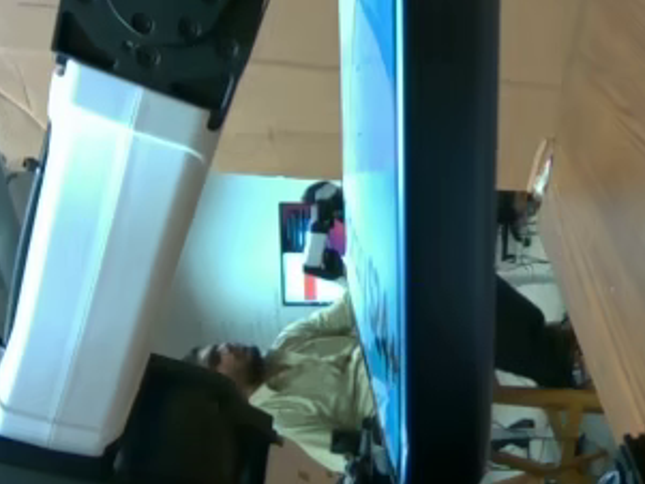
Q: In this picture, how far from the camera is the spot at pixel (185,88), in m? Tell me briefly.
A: About 0.23m from the camera.
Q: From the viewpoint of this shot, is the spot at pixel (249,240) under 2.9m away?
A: no
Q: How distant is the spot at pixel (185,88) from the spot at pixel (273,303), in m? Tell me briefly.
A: Somewhere around 3.92m.
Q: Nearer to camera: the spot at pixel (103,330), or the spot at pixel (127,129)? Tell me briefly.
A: Should be the spot at pixel (127,129).
